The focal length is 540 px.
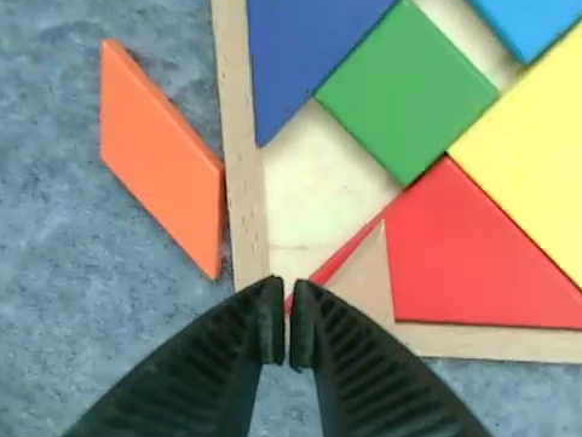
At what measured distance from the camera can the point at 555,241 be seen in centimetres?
14.6

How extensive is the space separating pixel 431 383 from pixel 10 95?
0.150m

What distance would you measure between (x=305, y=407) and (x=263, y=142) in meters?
0.092

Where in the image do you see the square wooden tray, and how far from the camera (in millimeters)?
(234, 82), 150 millimeters

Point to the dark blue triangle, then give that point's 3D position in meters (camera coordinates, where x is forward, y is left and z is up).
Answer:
(310,21), at (0.140, -0.005, 0.051)

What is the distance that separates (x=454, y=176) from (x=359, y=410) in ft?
0.255

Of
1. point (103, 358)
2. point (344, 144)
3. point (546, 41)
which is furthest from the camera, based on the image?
point (103, 358)

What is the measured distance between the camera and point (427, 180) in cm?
14.7

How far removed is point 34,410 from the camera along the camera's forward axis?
20.9cm

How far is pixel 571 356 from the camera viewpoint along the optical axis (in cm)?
15.7

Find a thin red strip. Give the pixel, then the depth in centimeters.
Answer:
[338,256], 16.0 centimeters

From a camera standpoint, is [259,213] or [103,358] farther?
[103,358]

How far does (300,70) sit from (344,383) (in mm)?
84

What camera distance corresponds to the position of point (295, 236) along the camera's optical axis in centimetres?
16.4

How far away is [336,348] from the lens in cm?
10.3

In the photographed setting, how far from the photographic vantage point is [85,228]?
0.182 meters

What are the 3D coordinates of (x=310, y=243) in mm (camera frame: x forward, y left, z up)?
(164, -6, -8)

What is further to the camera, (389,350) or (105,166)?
(105,166)

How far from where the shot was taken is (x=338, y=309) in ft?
0.374

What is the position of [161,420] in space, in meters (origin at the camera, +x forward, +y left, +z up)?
(0.086, 0.019, -0.030)
